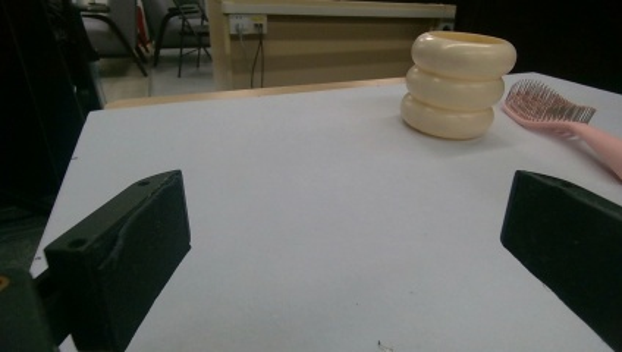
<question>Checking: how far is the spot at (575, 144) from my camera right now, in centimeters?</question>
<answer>35.7 centimeters</answer>
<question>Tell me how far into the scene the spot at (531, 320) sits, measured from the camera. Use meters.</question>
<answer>0.162 meters</answer>
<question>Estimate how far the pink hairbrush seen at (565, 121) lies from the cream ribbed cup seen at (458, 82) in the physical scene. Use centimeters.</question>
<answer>15.5 centimeters</answer>
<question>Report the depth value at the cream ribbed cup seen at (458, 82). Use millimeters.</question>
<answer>318 millimeters</answer>
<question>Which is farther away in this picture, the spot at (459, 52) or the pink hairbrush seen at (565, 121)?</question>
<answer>the pink hairbrush seen at (565, 121)</answer>
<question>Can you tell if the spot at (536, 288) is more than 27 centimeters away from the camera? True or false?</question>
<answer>false</answer>
